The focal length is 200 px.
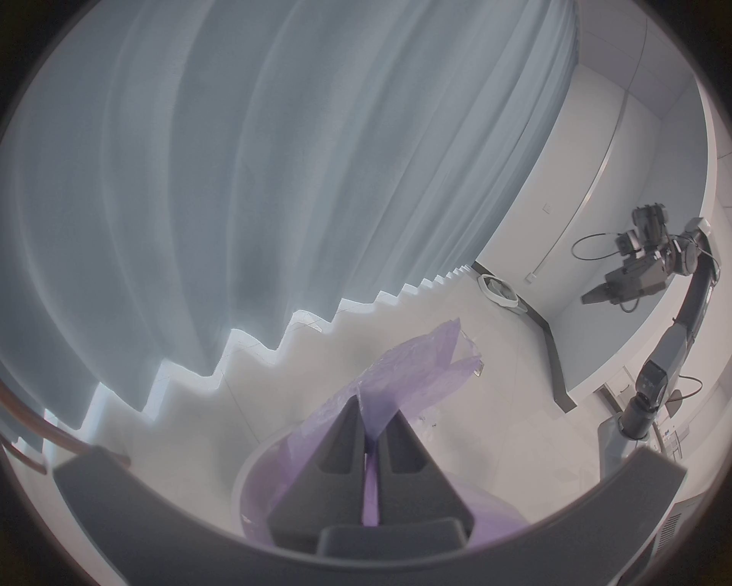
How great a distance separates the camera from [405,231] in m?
0.661

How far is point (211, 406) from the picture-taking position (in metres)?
0.341

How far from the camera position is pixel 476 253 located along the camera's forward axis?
1706mm

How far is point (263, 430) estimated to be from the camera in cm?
36.2

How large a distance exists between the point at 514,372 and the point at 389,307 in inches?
31.02

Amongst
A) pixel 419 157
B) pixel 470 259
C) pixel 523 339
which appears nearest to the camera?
pixel 419 157

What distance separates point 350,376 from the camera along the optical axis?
1.918ft

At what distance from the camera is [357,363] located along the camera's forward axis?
634 mm

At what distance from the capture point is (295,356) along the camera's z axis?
1.853 feet

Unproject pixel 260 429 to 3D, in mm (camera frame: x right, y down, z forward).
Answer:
(-241, 311, 360)

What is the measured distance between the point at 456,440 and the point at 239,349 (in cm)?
71.6

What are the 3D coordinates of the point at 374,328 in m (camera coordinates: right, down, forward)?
(0.032, 0.139, 0.775)

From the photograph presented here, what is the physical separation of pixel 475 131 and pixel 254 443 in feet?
3.400

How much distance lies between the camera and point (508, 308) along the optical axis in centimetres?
149.9

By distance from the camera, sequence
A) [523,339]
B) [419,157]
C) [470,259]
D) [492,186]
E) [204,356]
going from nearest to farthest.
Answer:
[204,356]
[419,157]
[492,186]
[523,339]
[470,259]

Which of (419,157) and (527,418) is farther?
(527,418)

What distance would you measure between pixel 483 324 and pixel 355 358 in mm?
903

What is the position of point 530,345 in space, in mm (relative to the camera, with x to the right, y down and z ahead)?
(1235, 387, 1179)

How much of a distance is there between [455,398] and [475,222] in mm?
910

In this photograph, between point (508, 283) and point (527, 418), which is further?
point (508, 283)

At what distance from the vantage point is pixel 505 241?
64.02 inches

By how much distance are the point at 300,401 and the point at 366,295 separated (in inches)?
19.36
